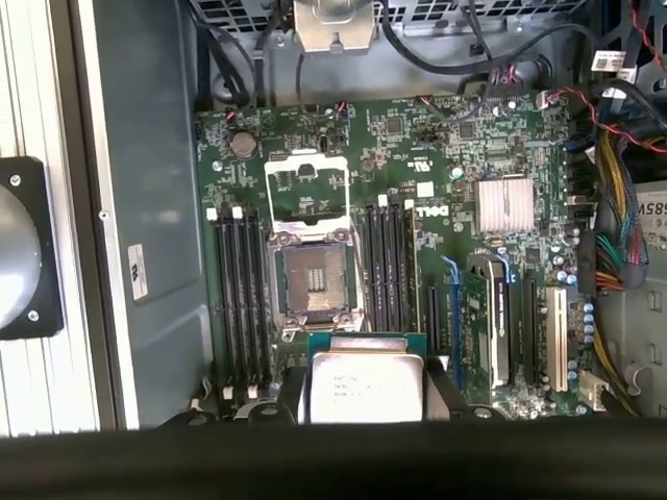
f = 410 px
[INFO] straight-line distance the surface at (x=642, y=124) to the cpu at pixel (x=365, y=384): 0.26 metres.
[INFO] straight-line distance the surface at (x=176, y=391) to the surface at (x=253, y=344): 0.08 metres.
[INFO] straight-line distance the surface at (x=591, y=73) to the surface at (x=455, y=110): 0.10 metres.
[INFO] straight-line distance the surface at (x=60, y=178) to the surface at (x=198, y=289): 0.17 metres.
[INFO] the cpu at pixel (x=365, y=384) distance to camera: 0.18 metres.
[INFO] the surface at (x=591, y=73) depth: 0.30 metres.
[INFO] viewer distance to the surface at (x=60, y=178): 0.36 metres.
